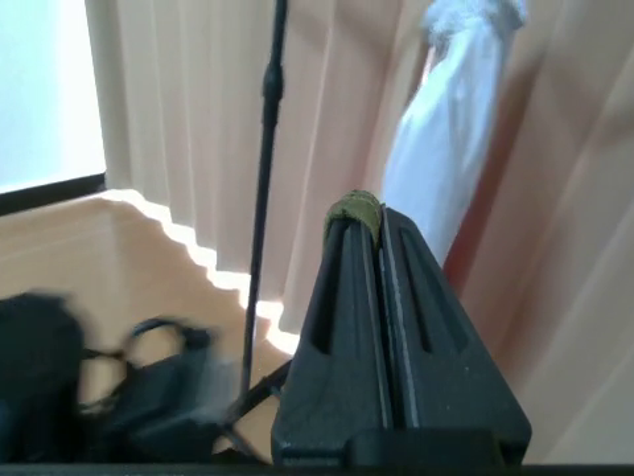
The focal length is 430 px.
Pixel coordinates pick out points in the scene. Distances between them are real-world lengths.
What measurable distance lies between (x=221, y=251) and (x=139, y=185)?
0.368 m

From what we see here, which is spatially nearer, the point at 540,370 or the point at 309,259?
the point at 540,370

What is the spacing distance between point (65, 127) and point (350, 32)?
139.0cm

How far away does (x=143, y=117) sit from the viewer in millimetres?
1239

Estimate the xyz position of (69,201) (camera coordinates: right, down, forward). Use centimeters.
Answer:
(-95.9, -14.0, 172.2)

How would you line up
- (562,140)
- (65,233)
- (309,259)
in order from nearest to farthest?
(562,140)
(309,259)
(65,233)

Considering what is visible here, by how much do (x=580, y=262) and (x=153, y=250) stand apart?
1.308 meters

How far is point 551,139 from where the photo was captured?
624mm

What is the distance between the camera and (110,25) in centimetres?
115.6

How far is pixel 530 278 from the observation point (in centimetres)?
72.9

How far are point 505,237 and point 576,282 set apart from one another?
0.133 meters

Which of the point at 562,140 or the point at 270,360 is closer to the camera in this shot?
the point at 562,140

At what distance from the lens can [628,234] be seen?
1.987ft

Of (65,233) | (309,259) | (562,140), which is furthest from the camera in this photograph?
(65,233)

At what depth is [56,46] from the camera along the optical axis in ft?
4.924

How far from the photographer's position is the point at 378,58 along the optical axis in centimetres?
71.7

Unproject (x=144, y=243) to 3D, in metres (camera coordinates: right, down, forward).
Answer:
(-0.603, 0.022, 1.550)

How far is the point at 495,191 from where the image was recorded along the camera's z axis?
71.3 centimetres

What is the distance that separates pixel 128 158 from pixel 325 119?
0.803 metres

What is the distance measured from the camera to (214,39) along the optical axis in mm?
954

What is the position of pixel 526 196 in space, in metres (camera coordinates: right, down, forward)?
(0.340, -0.067, 0.682)

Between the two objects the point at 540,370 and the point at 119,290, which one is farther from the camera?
the point at 119,290

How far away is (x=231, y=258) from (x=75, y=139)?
906mm
